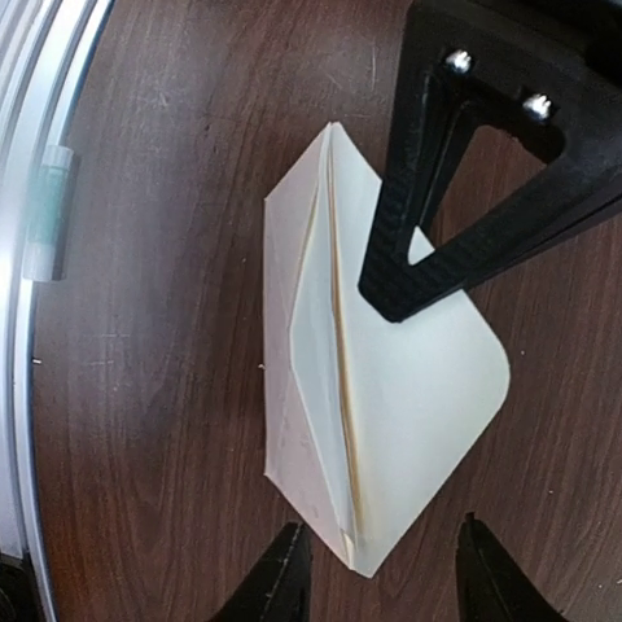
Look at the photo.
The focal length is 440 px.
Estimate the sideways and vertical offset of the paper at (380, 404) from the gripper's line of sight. To face the paper head-on, the hand should translate 0.1 cm to the left and 1.6 cm up.
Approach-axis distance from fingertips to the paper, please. The paper lies ahead of the gripper tips, along the gripper axis, by 3.4 cm.
